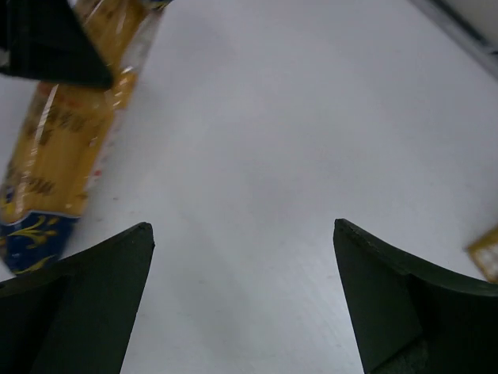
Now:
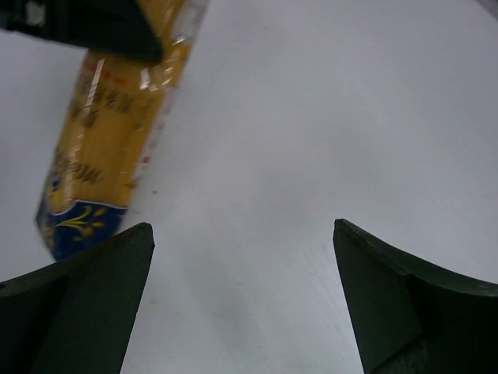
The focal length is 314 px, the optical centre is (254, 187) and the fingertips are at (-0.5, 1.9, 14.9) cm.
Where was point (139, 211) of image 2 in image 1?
[100, 218]
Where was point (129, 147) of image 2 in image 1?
[81, 162]
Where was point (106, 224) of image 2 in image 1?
[59, 232]
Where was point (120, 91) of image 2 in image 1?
[74, 112]
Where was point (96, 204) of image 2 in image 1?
[50, 213]
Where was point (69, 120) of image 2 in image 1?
[23, 138]
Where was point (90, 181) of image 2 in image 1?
[44, 193]
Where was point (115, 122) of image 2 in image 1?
[68, 140]
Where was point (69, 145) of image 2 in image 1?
[23, 160]
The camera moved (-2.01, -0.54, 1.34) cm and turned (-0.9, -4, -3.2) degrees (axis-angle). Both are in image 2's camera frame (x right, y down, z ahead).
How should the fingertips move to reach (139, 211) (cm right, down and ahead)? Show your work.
Match in image 1: (100, 218)
Lens distortion: small, but there's too little parallax to triangulate reliably
Depth by eye ≈ 32.6 cm
Right of the camera = (x - centre x) * depth / focal length = (139 - 254) * 32.6 / 314 = -11.9 cm
Down from the camera = (y - centre y) * depth / focal length = (211 - 187) * 32.6 / 314 = 2.5 cm
Offset = (right, down, depth) - fingertips = (-11.9, 2.5, 32.6) - (-0.5, 1.9, 14.9) = (-11.4, 0.6, 17.7) cm
Between the fingers? no
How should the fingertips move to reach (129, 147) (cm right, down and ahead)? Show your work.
Match in image 1: (81, 162)
Lens distortion: small
With the camera's turn undone = (81, 162) rotated by (0.9, 4, 3.2) degrees = (110, 149)
Disparity in x = 110 - 129 = -19 px
Pixels from centre = 110 - 254 = -144 px
Depth = (focal length * move right - pixels from centre * move ahead) / disparity = (314 * (-2.01) - (-144) * 1.34) / (-19) = (-631.14 - (-192.96)) / (-19) = -438.18 / (-19) = 23.1 cm
Right of the camera = (x - centre x) * depth / focal length = (129 - 254) * 23.1 / 314 = -9.2 cm
Down from the camera = (y - centre y) * depth / focal length = (147 - 187) * 23.1 / 314 = -2.9 cm
Offset = (right, down, depth) - fingertips = (-9.2, -2.9, 23.1) - (-0.5, 1.9, 14.9) = (-8.7, -4.8, 8.2) cm
Between the fingers? no
